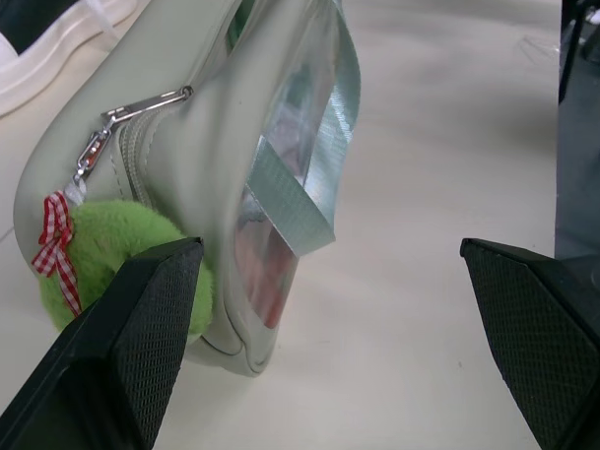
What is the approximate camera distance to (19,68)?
33.7cm

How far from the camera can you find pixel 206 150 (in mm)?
118

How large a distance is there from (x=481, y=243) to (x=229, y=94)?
9.0 centimetres

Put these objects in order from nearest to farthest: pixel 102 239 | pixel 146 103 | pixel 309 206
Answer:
pixel 102 239, pixel 146 103, pixel 309 206

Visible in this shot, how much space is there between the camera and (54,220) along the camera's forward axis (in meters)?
0.103

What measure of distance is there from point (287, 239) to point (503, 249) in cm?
9.5

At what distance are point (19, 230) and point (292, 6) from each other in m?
0.131

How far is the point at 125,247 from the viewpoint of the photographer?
0.103 metres

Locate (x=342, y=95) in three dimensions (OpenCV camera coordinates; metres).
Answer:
(0.027, -0.084, 0.249)

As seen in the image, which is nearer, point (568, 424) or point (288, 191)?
point (568, 424)

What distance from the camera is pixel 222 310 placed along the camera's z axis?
129 millimetres

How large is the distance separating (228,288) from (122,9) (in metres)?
0.438

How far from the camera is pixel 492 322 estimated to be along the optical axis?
0.089 meters

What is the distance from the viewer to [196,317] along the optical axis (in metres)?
0.121

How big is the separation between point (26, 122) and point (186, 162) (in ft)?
1.054

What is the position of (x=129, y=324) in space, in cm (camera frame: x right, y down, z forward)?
(-2.8, 1.6, 6.3)

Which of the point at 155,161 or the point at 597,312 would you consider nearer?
the point at 597,312

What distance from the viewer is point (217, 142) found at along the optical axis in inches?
4.70

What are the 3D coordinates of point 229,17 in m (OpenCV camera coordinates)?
(-0.032, -0.094, 0.173)

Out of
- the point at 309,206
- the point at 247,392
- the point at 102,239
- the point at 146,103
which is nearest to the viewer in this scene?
the point at 102,239

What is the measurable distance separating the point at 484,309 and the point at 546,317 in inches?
0.93

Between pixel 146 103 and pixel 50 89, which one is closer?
pixel 146 103

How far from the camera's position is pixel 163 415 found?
0.073 metres
